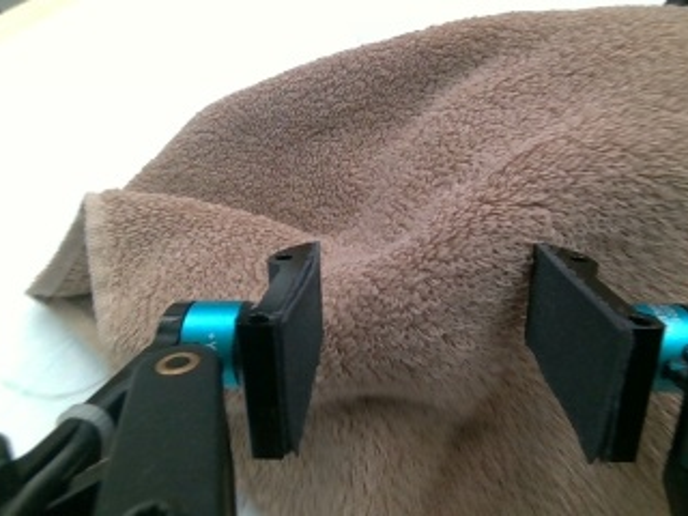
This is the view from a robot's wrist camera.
**does the surface at (x=18, y=93) sit closer to the lens than the surface at (x=194, y=194) does
A. Yes
B. No**
B.

**How far from the camera would you say the surface at (x=560, y=138) is?
A. 10.8 centimetres
B. 5.8 centimetres**
A.

**Which is nearer to the camera, would you say: the surface at (x=534, y=24) or the surface at (x=385, y=373)?
A. the surface at (x=534, y=24)
B. the surface at (x=385, y=373)**
B.

**Please determine how far apart the surface at (x=194, y=194) and the surface at (x=560, y=138) are.
A. 4.4 centimetres
B. 22.6 centimetres
C. 7.6 centimetres
D. 13.1 centimetres**
D.

**Hey, which is nearer the camera, the surface at (x=119, y=297) or the surface at (x=381, y=413)?
A. the surface at (x=119, y=297)
B. the surface at (x=381, y=413)**
B.

**Report the point-to-point distance between the surface at (x=534, y=24) and the surface at (x=381, y=413).
A. 26.3 centimetres
B. 56.7 centimetres
C. 12.2 centimetres
D. 5.7 centimetres**
C.

**how far apart the surface at (x=119, y=297) and the surface at (x=18, y=93)
A. 31.4 centimetres
B. 21.4 centimetres**
B.

